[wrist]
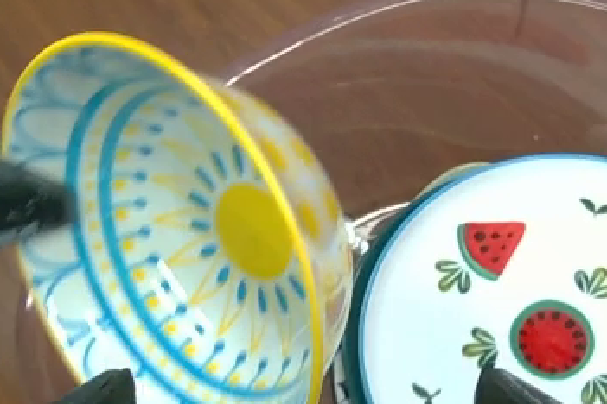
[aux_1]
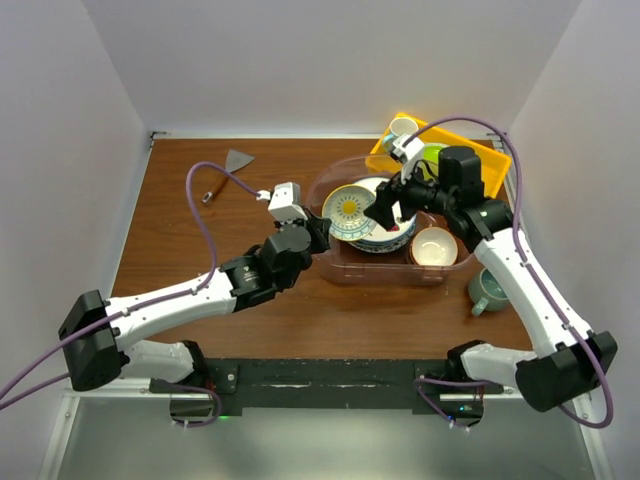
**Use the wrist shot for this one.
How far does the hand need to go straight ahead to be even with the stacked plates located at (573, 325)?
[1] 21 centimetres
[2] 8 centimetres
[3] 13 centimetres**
3

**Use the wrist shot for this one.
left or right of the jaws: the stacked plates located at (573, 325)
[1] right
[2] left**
1

